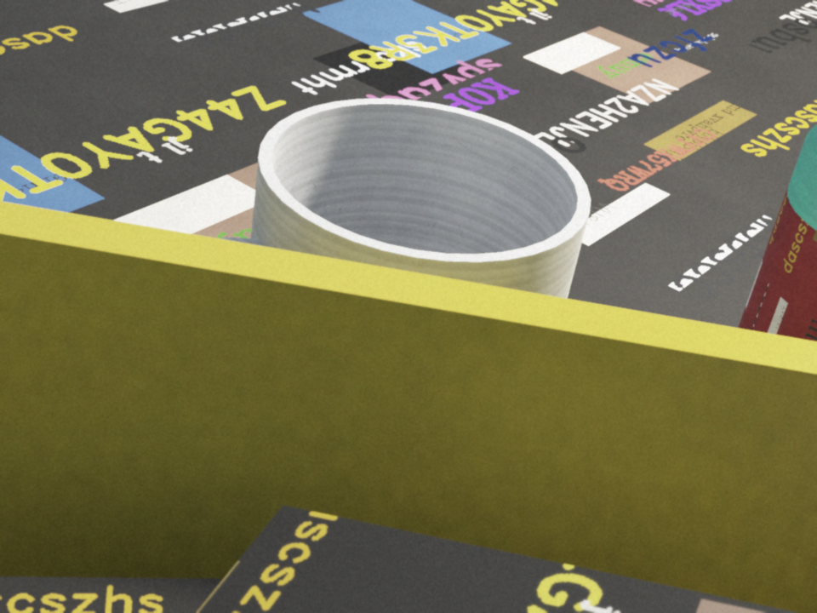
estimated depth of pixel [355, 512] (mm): 252
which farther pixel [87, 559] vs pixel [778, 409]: pixel [87, 559]
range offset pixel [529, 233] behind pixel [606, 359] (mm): 106
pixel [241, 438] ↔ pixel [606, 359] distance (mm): 71
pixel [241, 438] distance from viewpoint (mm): 245
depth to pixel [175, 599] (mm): 217
